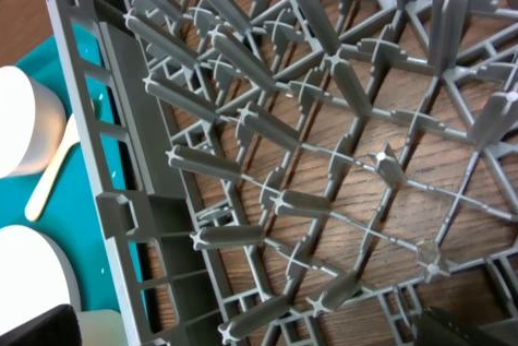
How far must I translate sideways so my jaws align with the white bowl at x=15, y=127? Round it. Left 9 inches
tcp to the white bowl at x=15, y=127 along the approach axis, how far
Round it. 11 inches
